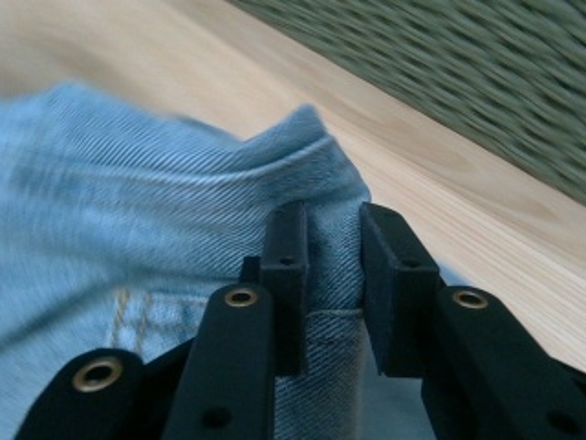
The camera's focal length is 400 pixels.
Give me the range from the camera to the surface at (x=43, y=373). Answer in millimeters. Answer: approx. 146 mm
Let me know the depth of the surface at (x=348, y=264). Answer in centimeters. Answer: approx. 10.8 cm
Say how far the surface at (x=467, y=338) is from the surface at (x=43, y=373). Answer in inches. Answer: approx. 6.0 in
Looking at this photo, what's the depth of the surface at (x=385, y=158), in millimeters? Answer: approx. 232 mm
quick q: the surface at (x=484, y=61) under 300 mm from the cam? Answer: yep
